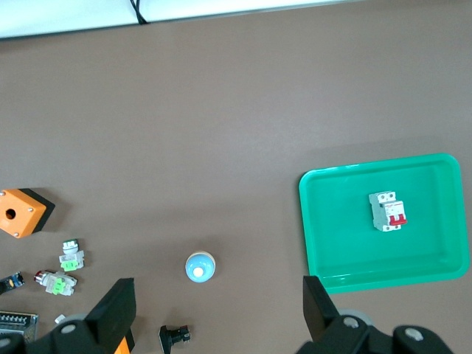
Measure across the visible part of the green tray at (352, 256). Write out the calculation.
Real span ~ 26.3 cm
Opposite edges: (377, 161), (392, 285)
Span in the image = sqrt((392 - 377)**2 + (285 - 161)**2) = 125 px
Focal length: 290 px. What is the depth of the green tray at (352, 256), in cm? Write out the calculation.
Distance = focal length * real span / span in the image = 290 * 26.3 / 125 = 61.0 cm
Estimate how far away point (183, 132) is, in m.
0.619
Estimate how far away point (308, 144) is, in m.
0.615
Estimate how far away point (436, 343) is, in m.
0.092
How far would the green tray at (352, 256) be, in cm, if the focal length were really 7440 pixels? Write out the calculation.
Distance = focal length * real span / span in the image = 7440 * 26.3 / 125 = 1565.4 cm
